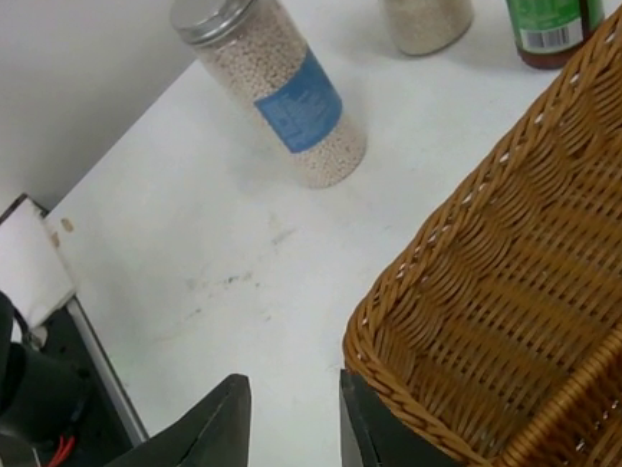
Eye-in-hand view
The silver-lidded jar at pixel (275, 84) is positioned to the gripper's left.
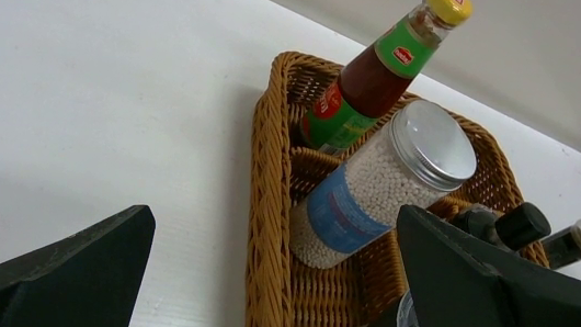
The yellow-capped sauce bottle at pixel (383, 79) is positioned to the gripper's right.
